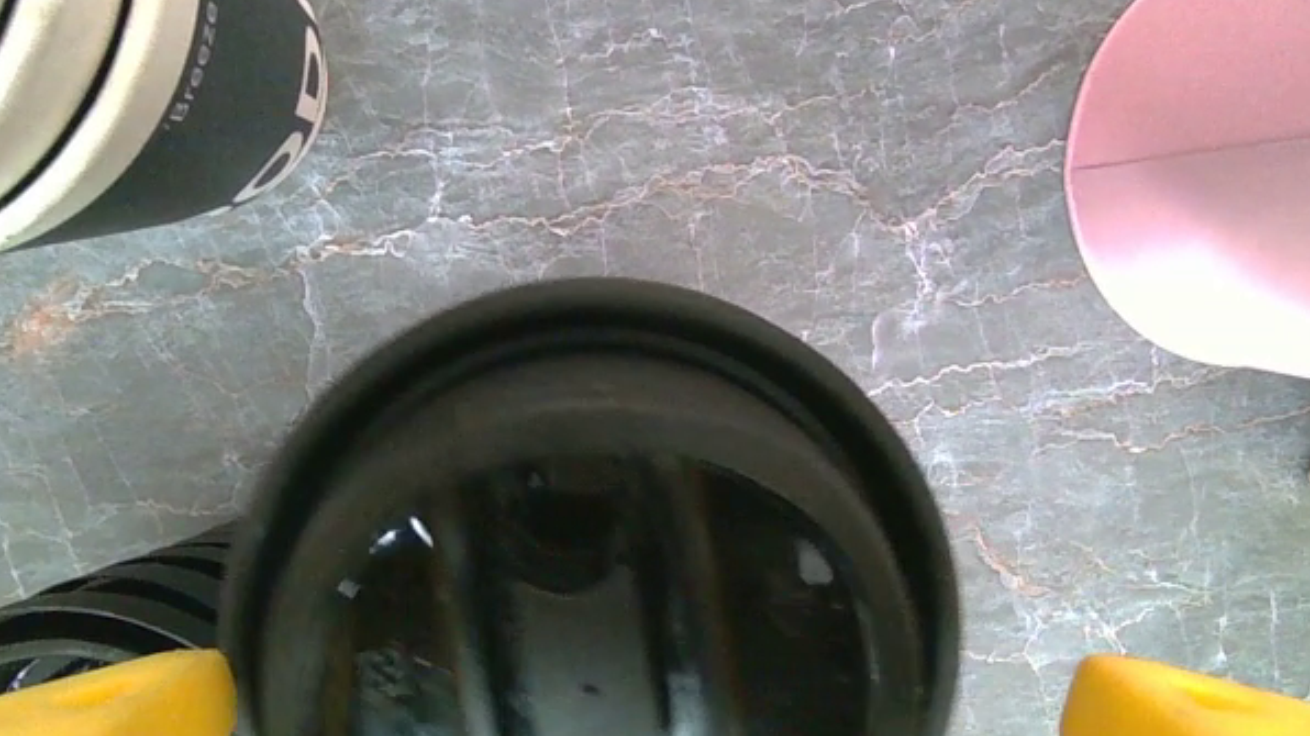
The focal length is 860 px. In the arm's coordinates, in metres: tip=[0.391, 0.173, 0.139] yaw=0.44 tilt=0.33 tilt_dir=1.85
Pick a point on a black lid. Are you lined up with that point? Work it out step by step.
Black lid: at (590, 631)
Where the gripper would land: (654, 696)
Offset right in the picture ~ -0.007 m
Offset up in the picture ~ 0.009 m
Picture right, in the arm's axes = (cos(yaw), sin(yaw)) = (cos(0.44), sin(0.44)) = (0.905, 0.426)
Picture up, in the arm's axes = (-sin(yaw), cos(yaw)) = (-0.426, 0.905)
Move = offset right * picture right + offset up * picture up = -0.007 * (0.905, 0.426) + 0.009 * (-0.426, 0.905) = (-0.010, 0.005) m
Target = tip + move = (0.391, 0.173) + (-0.010, 0.005) = (0.381, 0.178) m
Length of the move = sqrt((-0.010)**2 + 0.005**2) = 0.011 m
Lined up (within 0.02 m)? 0.011 < 0.02, so yes
